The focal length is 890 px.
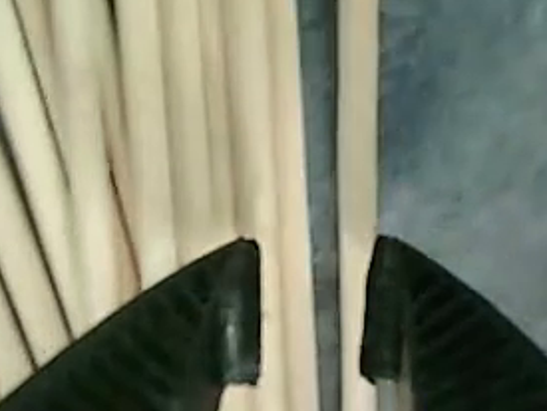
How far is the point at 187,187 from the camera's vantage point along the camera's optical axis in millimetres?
133

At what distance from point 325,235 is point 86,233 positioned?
0.036 metres

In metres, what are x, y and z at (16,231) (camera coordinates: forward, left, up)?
(0.135, 0.037, -0.004)

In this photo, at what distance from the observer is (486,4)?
0.127 meters

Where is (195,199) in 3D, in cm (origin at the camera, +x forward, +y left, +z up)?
(13.4, 1.1, 0.1)

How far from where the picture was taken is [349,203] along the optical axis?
5.32 inches

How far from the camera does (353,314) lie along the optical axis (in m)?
0.140

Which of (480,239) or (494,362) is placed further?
(480,239)

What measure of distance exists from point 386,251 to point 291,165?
20 mm

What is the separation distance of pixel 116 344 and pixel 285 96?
4.4 centimetres

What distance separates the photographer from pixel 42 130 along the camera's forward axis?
131 millimetres

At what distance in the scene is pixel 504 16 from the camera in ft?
0.418

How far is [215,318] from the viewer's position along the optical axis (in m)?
0.114

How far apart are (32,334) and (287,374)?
3.9cm

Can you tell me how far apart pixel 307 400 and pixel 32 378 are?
0.055 metres

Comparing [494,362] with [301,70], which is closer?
[494,362]

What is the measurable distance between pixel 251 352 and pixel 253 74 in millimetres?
38

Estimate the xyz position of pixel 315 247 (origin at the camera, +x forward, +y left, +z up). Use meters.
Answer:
(0.140, -0.006, -0.006)

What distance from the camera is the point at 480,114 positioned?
132 mm

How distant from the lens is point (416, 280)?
117 mm

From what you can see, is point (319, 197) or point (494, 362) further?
point (319, 197)
